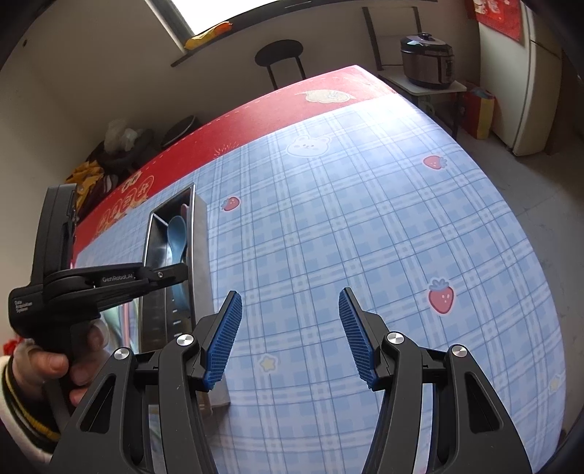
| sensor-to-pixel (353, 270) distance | 194 millimetres |
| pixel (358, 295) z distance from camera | 182 millimetres |
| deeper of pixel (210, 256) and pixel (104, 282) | Pixel (210, 256) |
